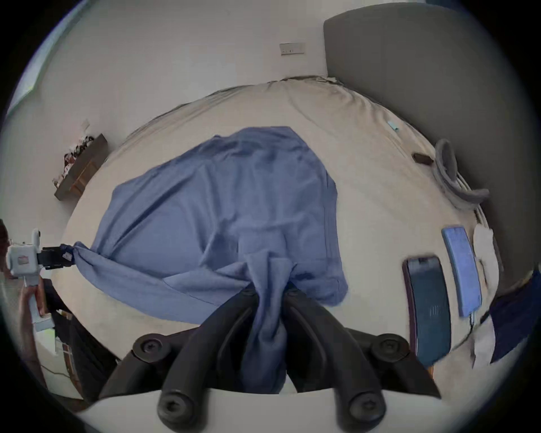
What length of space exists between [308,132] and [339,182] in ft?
0.639

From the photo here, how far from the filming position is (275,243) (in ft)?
0.729

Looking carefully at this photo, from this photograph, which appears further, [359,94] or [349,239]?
[359,94]

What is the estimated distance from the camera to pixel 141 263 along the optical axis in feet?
0.779

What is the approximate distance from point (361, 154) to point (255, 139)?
0.815ft

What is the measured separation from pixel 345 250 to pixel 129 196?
59.1 cm

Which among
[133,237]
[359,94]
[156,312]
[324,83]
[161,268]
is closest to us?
[156,312]

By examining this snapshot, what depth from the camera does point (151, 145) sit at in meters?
0.592

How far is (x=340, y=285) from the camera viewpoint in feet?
0.569

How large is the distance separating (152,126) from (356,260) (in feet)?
4.630

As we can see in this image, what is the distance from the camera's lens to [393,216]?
0.216 metres

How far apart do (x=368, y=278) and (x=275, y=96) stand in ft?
2.643

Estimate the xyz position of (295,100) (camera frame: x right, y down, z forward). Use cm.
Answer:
(10.6, -49.8, 56.5)

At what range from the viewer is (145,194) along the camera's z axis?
358mm

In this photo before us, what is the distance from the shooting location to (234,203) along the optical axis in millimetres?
277

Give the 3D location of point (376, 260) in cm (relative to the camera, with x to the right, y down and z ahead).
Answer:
(14.7, 6.0, 18.6)

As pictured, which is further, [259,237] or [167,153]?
[167,153]

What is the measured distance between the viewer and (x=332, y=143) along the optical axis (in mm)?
340

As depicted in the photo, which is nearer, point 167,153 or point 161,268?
point 161,268

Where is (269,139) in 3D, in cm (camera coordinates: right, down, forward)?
(-0.1, -18.1, 35.0)

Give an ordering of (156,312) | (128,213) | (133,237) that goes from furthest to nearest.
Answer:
(128,213)
(133,237)
(156,312)

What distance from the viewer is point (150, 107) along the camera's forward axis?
37.26 inches

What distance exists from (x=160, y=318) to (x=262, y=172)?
322 mm
